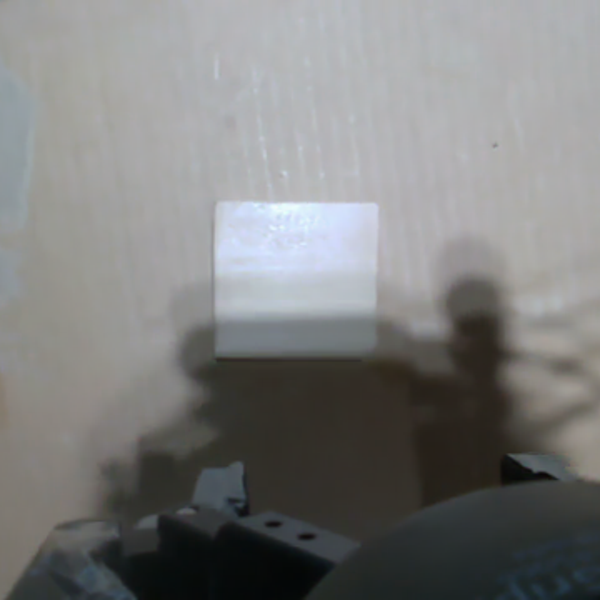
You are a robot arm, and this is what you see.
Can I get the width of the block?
Approximately 58 millimeters.
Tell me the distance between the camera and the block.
Approximately 272 millimeters.
